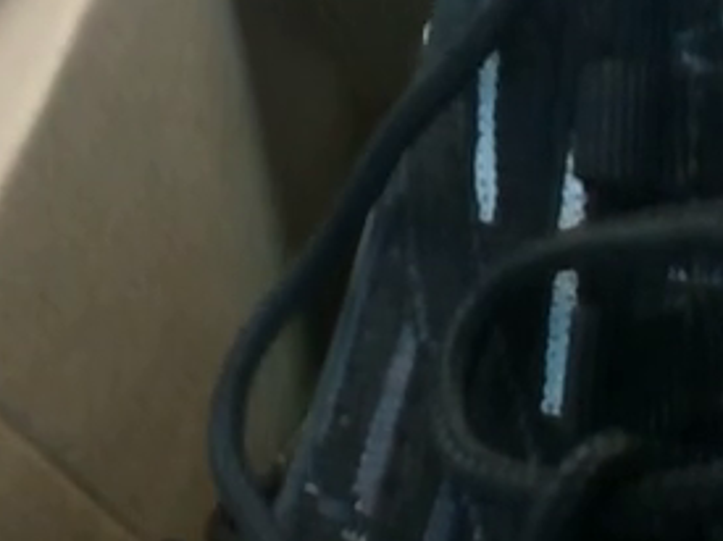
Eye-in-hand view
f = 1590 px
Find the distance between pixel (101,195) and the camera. 27.9 cm.
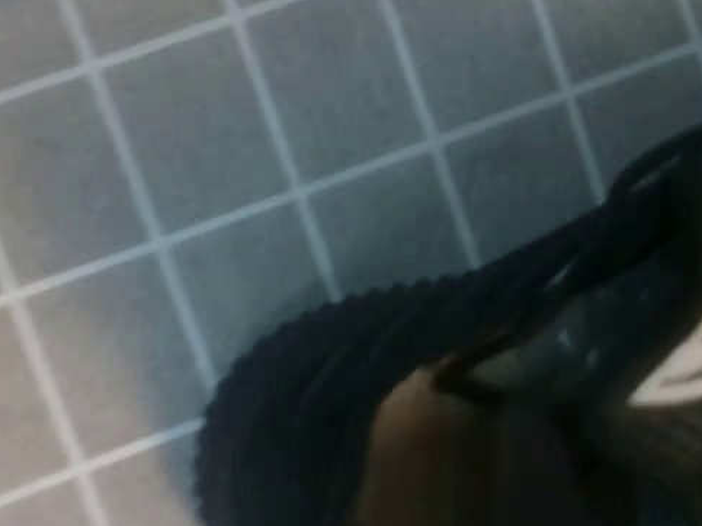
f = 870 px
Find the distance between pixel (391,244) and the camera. 23.7 cm.
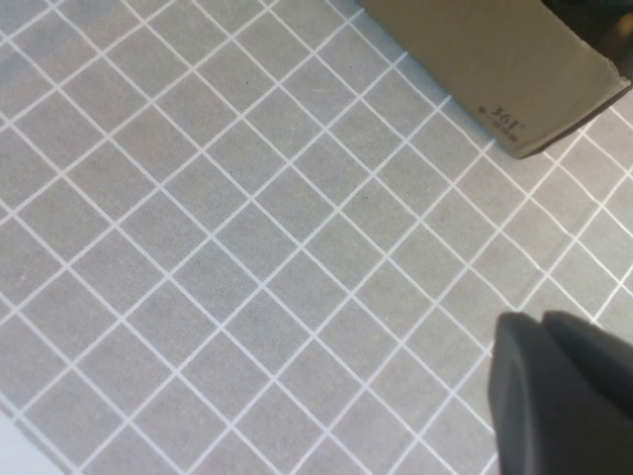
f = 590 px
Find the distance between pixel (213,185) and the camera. 41.0 cm.
